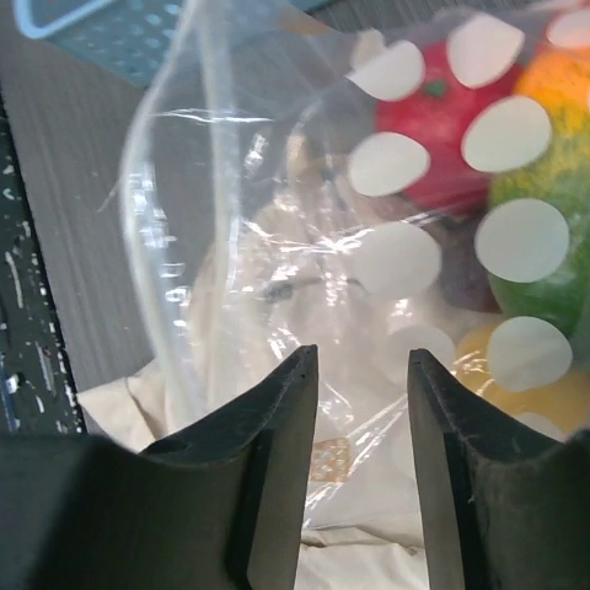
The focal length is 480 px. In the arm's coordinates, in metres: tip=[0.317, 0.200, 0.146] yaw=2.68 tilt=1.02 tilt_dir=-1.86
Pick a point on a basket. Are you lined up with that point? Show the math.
Basket: at (124, 36)
Where the gripper would land if lowered vertically: (426, 360)
Error right in the picture: about -0.179 m
Error up in the picture: about 0.201 m
Picture right, in the arm's axes = (cos(yaw), sin(yaw)) = (cos(2.68), sin(2.68)) = (-0.895, 0.445)
Picture up, in the arm's axes = (-sin(yaw), cos(yaw)) = (-0.445, -0.895)
Move = error right * picture right + error up * picture up = -0.179 * (-0.895, 0.445) + 0.201 * (-0.445, -0.895) = (0.071, -0.260) m
Goal = tip + move = (0.317, 0.200) + (0.071, -0.260) = (0.388, -0.060) m
Distance to move = sqrt(0.071^2 + (-0.260)^2) = 0.270 m
Lined up (within 0.02 m)? 0.270 >= 0.02, so no
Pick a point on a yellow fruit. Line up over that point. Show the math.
Yellow fruit: at (545, 408)
Where the gripper would land if lowered vertically: (426, 360)
Error right in the picture: about 0.057 m
Error up in the picture: about -0.018 m
Picture right, in the arm's axes = (cos(yaw), sin(yaw)) = (cos(2.68), sin(2.68)) = (-0.895, 0.445)
Picture up, in the arm's axes = (-sin(yaw), cos(yaw)) = (-0.445, -0.895)
Move = error right * picture right + error up * picture up = 0.057 * (-0.895, 0.445) + (-0.018) * (-0.445, -0.895) = (-0.043, 0.041) m
Goal = tip + move = (0.317, 0.200) + (-0.043, 0.041) = (0.274, 0.241) m
Distance to move = sqrt((-0.043)^2 + 0.041^2) = 0.059 m
Already lined up (within 0.02 m)? 0.059 >= 0.02, so no
